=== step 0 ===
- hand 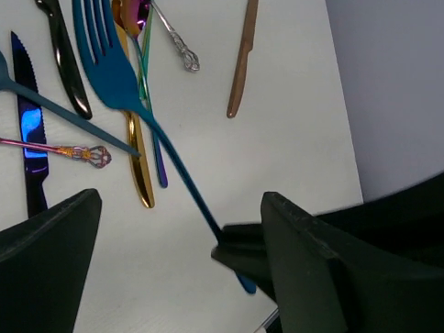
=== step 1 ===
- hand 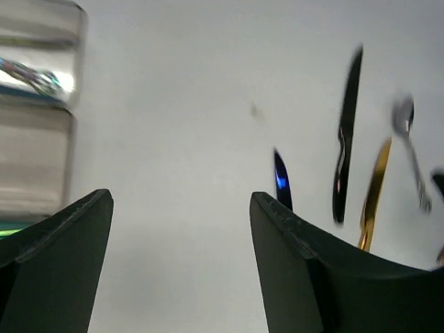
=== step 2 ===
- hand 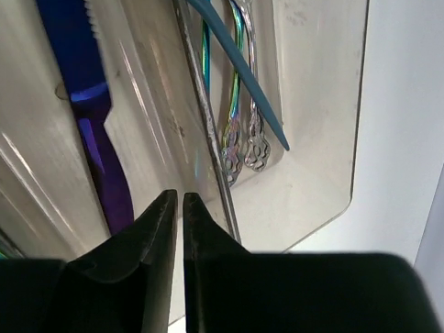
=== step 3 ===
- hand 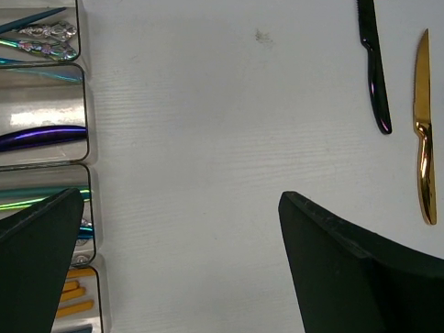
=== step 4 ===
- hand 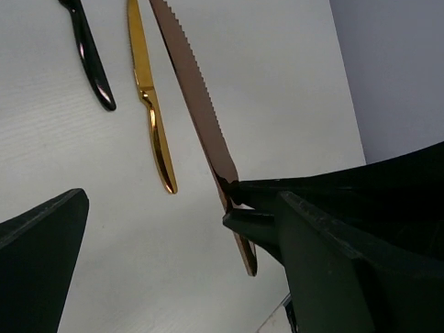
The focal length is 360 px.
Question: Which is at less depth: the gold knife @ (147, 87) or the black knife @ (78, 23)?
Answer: the black knife

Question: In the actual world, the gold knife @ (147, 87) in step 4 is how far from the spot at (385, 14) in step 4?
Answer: 19.6 in

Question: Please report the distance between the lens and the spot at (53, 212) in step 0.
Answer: 4.3 in

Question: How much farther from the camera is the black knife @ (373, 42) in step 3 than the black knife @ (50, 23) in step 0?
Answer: 4.2 in

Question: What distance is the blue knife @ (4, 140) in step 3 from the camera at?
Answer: 11.8 in

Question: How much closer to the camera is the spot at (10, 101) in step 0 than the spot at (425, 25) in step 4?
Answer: 13.6 in

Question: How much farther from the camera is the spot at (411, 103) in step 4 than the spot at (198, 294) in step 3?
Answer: 13.2 in

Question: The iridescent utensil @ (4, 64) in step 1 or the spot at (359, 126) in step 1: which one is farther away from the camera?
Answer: the spot at (359, 126) in step 1

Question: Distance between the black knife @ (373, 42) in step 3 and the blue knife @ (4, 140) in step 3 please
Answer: 15.1 in

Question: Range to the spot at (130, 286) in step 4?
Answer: 13.2 in

